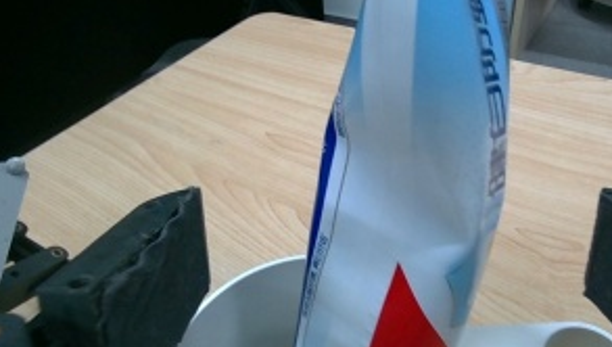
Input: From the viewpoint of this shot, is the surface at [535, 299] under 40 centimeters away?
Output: Yes.
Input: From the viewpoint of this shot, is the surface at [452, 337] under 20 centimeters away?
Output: Yes.
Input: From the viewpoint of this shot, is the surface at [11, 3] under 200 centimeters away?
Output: Yes.
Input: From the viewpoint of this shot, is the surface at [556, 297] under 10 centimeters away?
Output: No.
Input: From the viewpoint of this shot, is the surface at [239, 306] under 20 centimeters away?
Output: Yes.
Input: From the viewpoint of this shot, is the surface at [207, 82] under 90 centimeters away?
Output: Yes.
